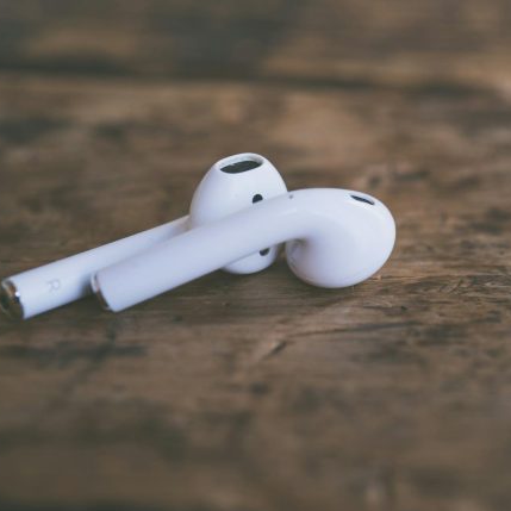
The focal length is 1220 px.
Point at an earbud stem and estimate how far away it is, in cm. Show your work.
Position in the image: (197, 254)
Edges: (97, 294), (294, 211)
Apparent span = √((294 - 97)² + (294 - 211)²) = 214 px
True span ≈ 2.9 cm
Depth = focal length × true span / apparent span = 1220 × 2.9 / 214 = 16.5 cm
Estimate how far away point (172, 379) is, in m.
0.161
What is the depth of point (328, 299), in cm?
17.5
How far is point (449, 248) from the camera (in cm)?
19.1
